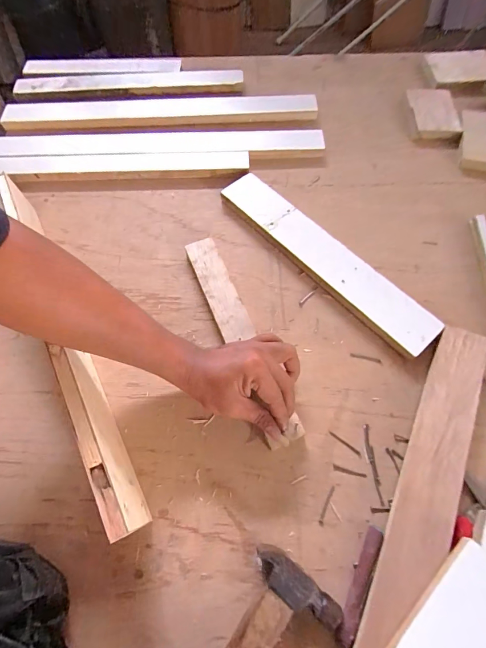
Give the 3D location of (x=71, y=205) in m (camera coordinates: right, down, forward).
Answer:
(-0.284, -0.195, 0.558)

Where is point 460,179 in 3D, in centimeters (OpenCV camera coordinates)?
(35.1, -23.3, 54.5)

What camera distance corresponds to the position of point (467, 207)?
524 millimetres

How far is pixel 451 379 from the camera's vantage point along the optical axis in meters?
0.40

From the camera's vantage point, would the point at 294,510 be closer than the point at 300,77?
Yes

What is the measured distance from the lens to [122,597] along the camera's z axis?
34.3 centimetres

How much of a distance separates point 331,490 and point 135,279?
1.239ft

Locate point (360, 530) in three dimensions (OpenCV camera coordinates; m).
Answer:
(0.126, 0.221, 0.362)

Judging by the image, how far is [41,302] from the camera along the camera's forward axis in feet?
1.02

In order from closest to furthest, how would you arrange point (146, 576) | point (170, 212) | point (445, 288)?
point (146, 576) → point (445, 288) → point (170, 212)

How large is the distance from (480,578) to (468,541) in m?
0.03

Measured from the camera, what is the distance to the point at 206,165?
55.8cm

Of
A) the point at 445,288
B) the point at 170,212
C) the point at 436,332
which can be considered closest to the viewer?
the point at 436,332

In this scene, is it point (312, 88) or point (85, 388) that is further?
point (312, 88)

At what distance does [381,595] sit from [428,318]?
30.5 cm

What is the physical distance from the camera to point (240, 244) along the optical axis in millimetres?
512

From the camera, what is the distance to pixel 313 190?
0.55 metres

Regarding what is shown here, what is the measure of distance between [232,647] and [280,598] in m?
0.06

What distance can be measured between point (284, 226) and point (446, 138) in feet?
1.10

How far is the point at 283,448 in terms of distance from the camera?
39.7 cm

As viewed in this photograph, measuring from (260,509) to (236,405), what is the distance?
0.398 ft

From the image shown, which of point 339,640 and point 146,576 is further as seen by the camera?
point 146,576

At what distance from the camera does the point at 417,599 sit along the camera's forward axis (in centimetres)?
31.0
